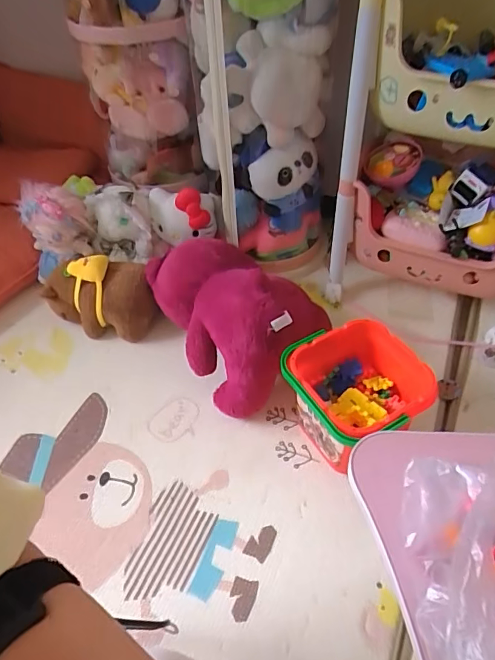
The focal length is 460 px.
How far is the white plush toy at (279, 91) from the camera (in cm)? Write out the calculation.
Edge pixels: (278, 19), (278, 147)
Real span ≈ 22.0 cm
Span in pixels = 147 − 19 = 128 px
Depth = focal length × real span ÷ span in pixels = 460 × 22.0 ÷ 128 = 79.1 cm
